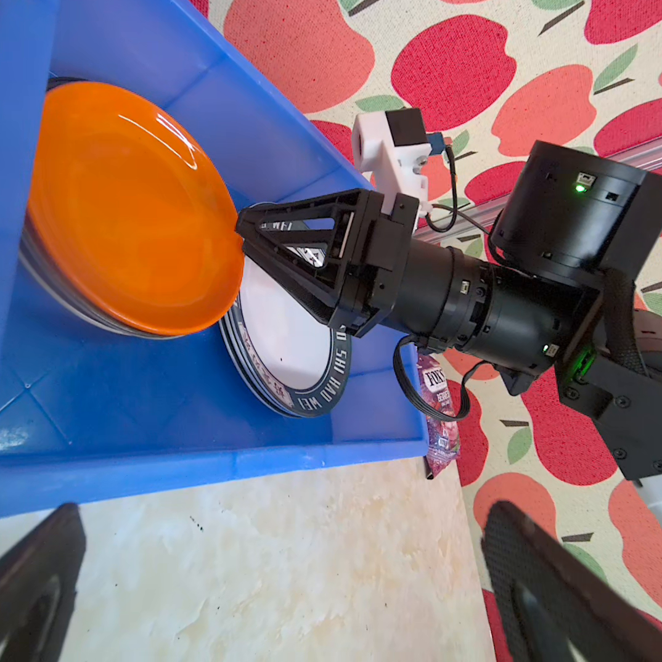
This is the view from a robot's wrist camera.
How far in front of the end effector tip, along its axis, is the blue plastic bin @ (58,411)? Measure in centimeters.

10.5cm

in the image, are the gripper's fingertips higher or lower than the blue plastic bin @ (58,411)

lower

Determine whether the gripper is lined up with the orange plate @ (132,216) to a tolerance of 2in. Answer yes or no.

no

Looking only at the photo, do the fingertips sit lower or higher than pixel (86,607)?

higher

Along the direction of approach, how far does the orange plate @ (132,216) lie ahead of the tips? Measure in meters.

0.186m

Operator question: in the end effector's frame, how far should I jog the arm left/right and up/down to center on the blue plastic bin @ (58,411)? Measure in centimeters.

left by 11.7cm, then down by 6.5cm

